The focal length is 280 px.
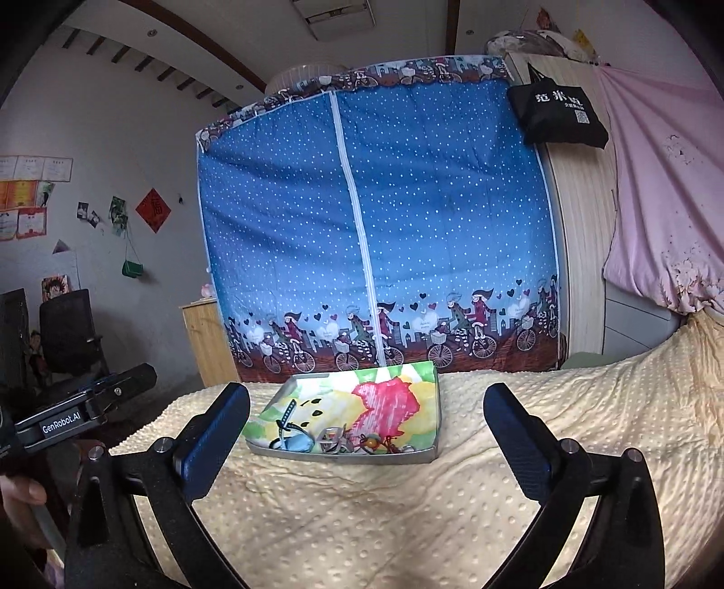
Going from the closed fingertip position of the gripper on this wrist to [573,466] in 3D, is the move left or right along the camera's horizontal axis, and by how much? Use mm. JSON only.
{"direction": "right", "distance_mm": 58}

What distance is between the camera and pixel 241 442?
47.5cm

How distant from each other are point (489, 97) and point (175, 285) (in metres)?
2.762

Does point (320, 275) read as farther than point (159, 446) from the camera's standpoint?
Yes

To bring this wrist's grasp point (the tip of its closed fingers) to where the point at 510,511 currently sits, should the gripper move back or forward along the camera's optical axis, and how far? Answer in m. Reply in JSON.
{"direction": "forward", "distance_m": 0.105}

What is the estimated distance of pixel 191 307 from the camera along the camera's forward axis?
1509mm

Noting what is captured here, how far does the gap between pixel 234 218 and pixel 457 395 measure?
115.6 cm

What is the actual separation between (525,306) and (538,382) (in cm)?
53.4

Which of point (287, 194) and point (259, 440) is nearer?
point (259, 440)

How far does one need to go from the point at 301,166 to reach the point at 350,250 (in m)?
0.410

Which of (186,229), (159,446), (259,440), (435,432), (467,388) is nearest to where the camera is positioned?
(159,446)

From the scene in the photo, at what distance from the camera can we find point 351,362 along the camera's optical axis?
1.113 m

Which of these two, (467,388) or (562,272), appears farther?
(562,272)

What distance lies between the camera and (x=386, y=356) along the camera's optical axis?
42.06 inches

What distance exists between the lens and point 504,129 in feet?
2.743

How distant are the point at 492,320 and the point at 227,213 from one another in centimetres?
123.5

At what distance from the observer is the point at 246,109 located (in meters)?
1.043

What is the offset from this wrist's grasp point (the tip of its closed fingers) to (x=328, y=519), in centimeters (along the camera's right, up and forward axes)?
(-4.8, -25.0, 16.2)

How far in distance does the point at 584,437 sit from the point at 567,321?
884 mm

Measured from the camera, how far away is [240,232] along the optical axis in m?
1.143

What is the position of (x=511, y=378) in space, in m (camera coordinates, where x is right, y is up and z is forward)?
(0.308, -0.152, 0.511)

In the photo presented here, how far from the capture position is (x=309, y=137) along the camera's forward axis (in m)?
0.986

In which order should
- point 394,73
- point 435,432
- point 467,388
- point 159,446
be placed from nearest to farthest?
point 159,446 → point 435,432 → point 467,388 → point 394,73

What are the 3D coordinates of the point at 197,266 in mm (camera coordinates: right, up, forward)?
(-1707, 406, 2472)

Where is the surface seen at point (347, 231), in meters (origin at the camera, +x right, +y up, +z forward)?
(-0.061, 0.282, 1.036)

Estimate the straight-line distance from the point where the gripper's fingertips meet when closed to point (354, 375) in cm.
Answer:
51.6

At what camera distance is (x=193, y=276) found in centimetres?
241.8
